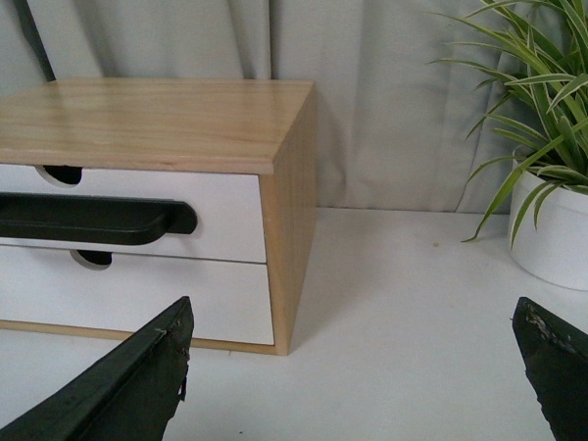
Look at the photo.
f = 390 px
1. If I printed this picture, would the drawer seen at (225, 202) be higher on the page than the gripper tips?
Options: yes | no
yes
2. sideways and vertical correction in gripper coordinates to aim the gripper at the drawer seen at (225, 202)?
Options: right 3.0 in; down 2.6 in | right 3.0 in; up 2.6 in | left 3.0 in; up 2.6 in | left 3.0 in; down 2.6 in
left 3.0 in; down 2.6 in
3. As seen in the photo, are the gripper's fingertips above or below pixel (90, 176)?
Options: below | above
below
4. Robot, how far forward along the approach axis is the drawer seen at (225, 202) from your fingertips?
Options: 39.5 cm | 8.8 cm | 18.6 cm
18.6 cm
